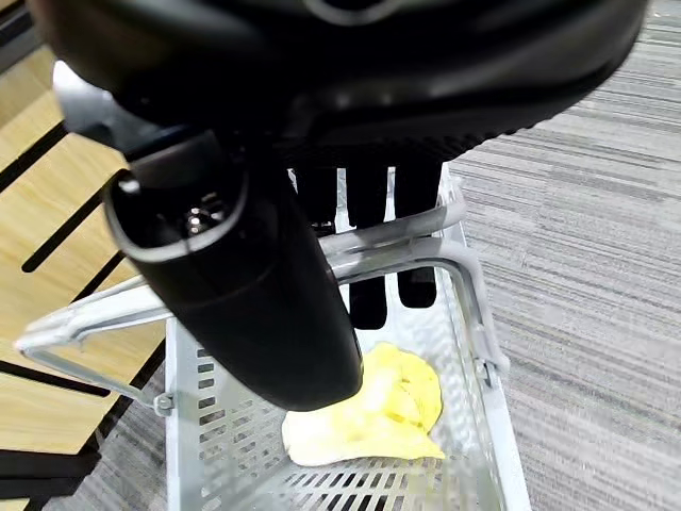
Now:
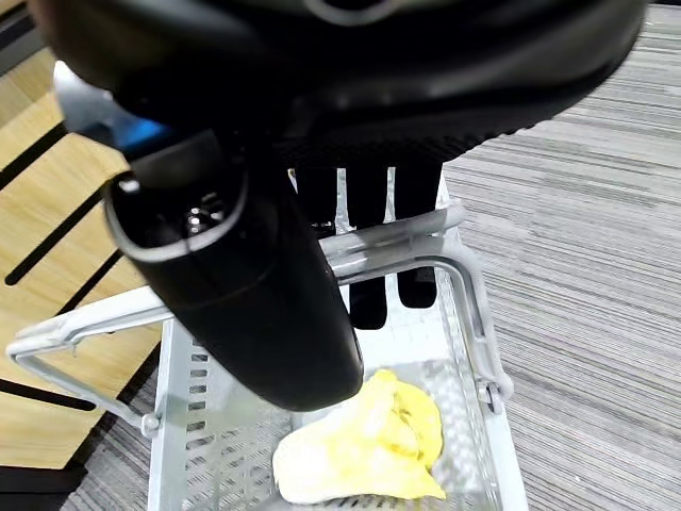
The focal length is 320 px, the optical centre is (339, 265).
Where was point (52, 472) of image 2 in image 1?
[67, 457]
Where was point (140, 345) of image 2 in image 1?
[151, 334]
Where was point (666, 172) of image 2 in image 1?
[674, 167]
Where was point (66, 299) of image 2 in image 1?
[81, 287]
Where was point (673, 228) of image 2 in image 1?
[679, 222]
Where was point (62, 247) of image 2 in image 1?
[77, 236]
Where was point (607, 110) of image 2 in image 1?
[614, 103]
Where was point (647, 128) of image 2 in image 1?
[655, 122]
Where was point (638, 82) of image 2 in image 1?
[646, 75]
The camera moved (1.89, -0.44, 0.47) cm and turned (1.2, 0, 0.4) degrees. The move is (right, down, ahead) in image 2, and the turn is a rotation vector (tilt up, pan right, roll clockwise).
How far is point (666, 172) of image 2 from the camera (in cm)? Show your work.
Match in image 1: (674, 167)
Lens distortion: small
Without the rotation = (674, 167) rotated by (-1.2, 0, -0.4) degrees = (671, 172)
Parallax in x = 671 - 666 = 5 px, too small to triangulate
Estimated depth ~ 74.4 cm
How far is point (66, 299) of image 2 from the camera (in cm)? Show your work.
Match in image 1: (81, 287)
Lens distortion: small
Without the rotation = (81, 287) rotated by (-1.2, 0, -0.4) degrees = (81, 296)
Parallax in x = 81 - 66 = 15 px
Pixels from centre = 81 - 339 = -258 px
Depth = (focal length * move right - pixels from centre * move ahead) / parallax = (320 * 1.89 - (-258) * 0.47) / 15 = (604.8 - (-121.26)) / 15 = 726.06 / 15 = 48.4 cm
